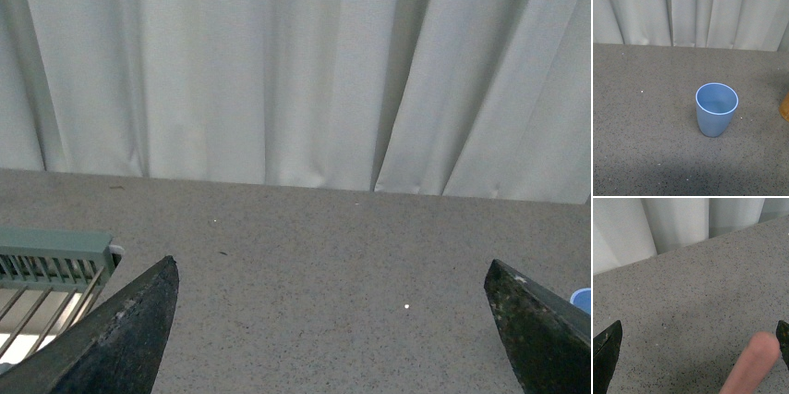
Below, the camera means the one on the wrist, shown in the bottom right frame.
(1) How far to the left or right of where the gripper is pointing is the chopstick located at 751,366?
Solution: That's 1.2 centimetres to the right.
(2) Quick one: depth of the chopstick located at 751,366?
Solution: Close to 5.1 centimetres.
